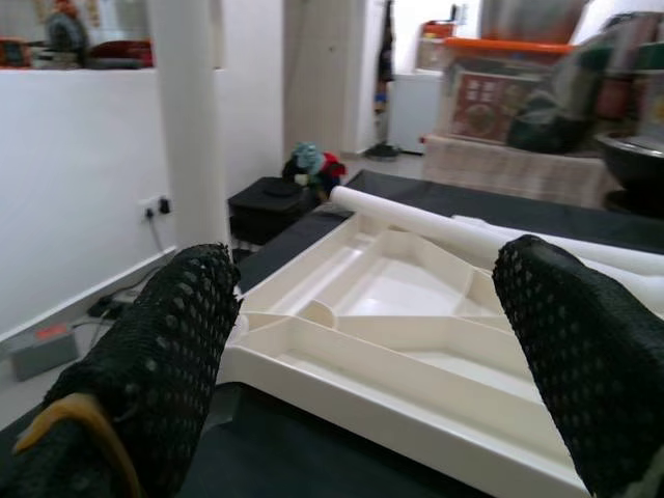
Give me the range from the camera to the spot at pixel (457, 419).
11.0 in
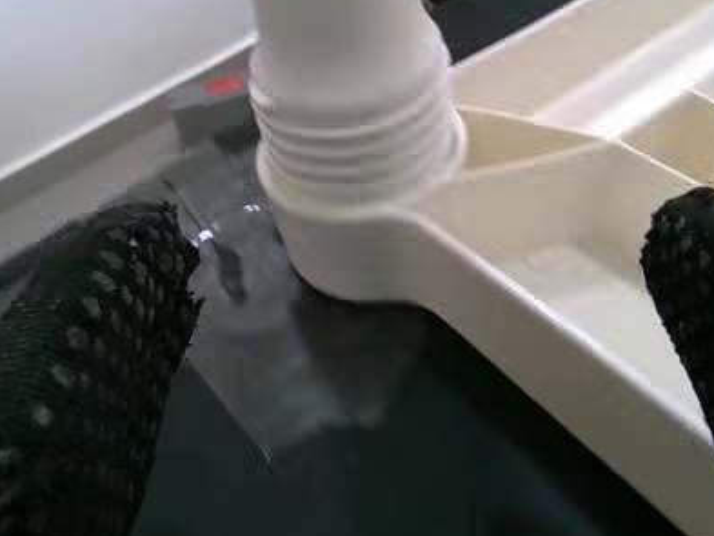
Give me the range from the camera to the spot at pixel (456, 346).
7.4 in
